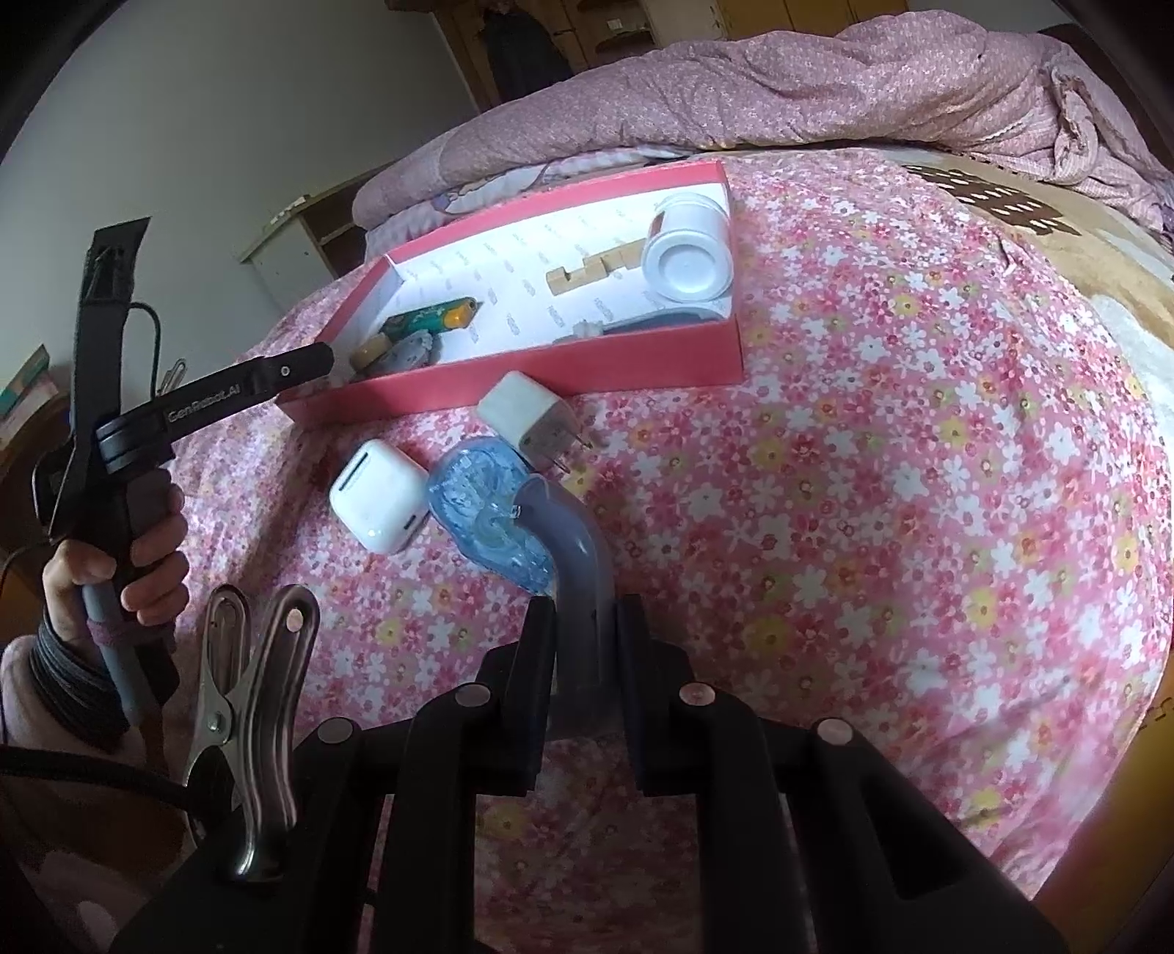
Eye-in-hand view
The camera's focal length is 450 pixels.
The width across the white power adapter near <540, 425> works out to 2 centimetres.
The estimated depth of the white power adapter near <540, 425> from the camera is 16 centimetres.
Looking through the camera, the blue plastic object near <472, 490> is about 17 centimetres away.
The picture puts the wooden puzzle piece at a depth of 22 centimetres.
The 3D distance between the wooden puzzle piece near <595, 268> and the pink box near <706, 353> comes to 11 centimetres.
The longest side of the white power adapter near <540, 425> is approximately 4 centimetres.
